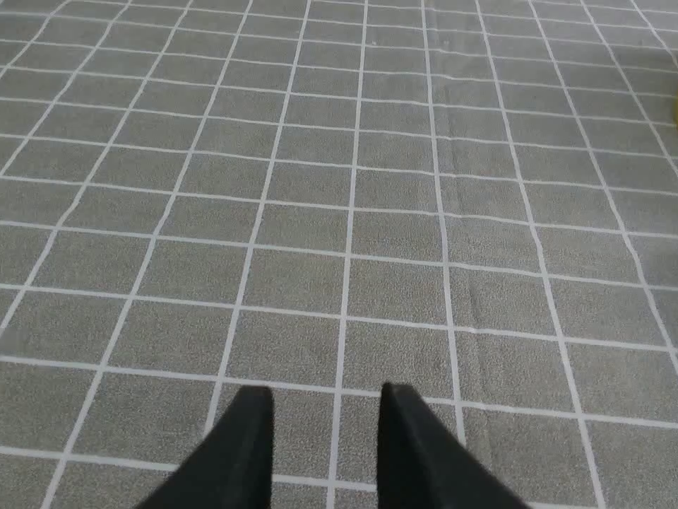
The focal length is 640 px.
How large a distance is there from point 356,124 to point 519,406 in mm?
220

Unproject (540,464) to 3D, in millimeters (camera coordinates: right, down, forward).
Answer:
(74, 77, 239)

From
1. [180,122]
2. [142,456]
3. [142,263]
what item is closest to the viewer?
[142,456]

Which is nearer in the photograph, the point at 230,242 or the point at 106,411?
the point at 106,411

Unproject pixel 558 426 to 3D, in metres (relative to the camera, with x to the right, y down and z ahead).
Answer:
(0.085, 0.067, 0.253)

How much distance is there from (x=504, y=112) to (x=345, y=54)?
0.13m

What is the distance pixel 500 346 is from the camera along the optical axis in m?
0.28

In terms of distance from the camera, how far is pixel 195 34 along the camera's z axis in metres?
0.50

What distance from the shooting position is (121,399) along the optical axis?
241 millimetres

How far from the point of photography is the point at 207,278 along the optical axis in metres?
0.30

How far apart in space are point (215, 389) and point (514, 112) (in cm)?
29.7

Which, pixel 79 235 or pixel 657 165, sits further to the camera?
pixel 657 165

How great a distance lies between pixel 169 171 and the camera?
1.172ft

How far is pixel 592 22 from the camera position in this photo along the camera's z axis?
57.9 centimetres

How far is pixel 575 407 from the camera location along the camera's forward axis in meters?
0.26

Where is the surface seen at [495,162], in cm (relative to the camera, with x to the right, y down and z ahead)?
(9.4, -5.6, 39.3)

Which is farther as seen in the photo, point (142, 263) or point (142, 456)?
point (142, 263)

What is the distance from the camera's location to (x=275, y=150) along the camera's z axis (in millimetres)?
383

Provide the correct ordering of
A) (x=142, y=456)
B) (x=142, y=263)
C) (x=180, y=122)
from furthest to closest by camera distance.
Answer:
(x=180, y=122), (x=142, y=263), (x=142, y=456)

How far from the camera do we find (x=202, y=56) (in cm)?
46.9

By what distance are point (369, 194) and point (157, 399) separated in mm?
169

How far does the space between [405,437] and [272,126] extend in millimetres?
331

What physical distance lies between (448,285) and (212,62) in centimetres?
26.4
